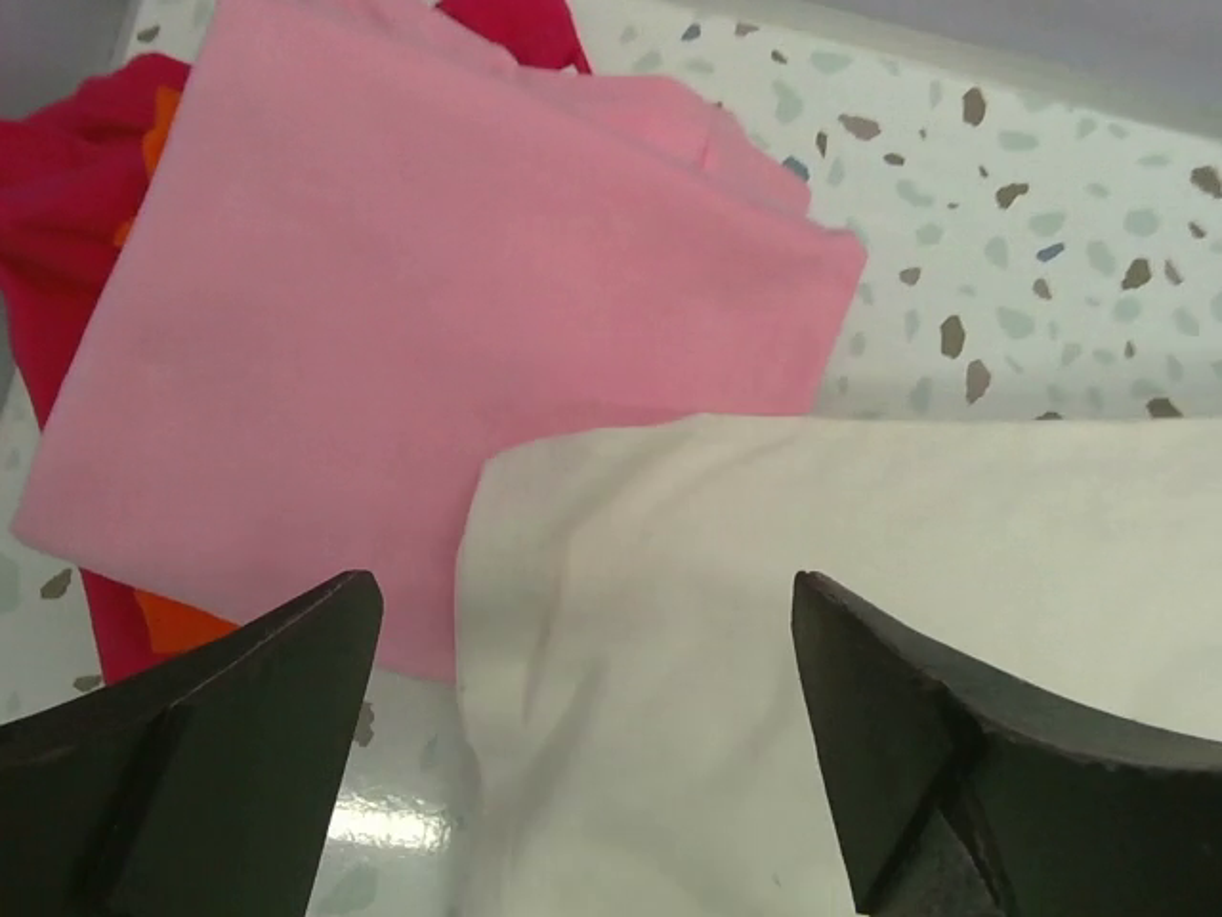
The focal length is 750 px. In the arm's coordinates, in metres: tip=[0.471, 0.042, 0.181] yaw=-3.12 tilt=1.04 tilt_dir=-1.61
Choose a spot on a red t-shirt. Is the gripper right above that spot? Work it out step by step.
Red t-shirt: at (58, 191)
Spot straight below the gripper: (567, 596)
Error right in the image ~ -0.178 m
Error up in the image ~ 0.137 m
Image right, in the arm's axes = (cos(yaw), sin(yaw)) = (cos(-3.12), sin(-3.12)) = (-1.000, -0.022)
Image up, in the arm's axes = (-sin(yaw), cos(yaw)) = (0.022, -1.000)
Move = error right * image right + error up * image up = -0.178 * (-1.000, -0.022) + 0.137 * (0.022, -1.000) = (0.181, -0.133) m
Target = tip + move = (0.471, 0.042) + (0.181, -0.133) = (0.652, -0.091) m
Distance to move = sqrt(0.181**2 + (-0.133)**2) = 0.225 m
Lined up (within 0.02 m)? 0.225 >= 0.02, so no
